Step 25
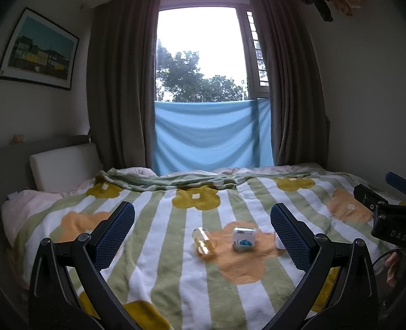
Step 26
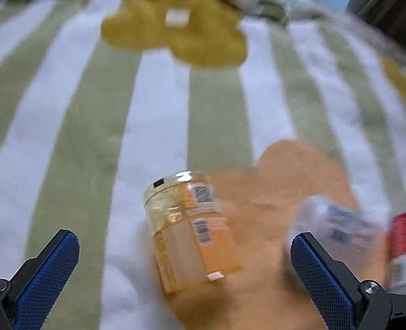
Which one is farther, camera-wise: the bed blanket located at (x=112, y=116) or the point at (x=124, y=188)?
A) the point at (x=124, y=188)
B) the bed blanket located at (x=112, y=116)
B

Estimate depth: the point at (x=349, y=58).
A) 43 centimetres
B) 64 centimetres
A

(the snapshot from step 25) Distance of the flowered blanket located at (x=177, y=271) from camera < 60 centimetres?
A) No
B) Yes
B

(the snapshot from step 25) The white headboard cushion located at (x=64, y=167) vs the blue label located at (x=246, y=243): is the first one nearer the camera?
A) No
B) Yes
A

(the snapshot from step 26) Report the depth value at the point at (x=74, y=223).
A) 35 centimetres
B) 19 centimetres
B

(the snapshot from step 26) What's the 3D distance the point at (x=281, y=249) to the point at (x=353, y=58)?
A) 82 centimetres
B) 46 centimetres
B

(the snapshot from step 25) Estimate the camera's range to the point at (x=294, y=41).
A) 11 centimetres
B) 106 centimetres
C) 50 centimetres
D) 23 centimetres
B

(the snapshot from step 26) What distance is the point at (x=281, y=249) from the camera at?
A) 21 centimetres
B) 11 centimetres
A

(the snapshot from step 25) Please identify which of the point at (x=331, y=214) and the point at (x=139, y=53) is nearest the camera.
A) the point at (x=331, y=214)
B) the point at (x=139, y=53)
A

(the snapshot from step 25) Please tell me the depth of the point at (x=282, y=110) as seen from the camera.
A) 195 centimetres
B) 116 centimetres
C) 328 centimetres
B

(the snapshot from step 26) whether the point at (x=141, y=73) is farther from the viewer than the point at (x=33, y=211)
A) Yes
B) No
A

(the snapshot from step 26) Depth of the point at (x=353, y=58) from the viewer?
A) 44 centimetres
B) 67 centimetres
A

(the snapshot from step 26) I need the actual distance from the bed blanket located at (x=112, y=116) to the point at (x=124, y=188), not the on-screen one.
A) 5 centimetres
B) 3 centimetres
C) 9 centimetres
C

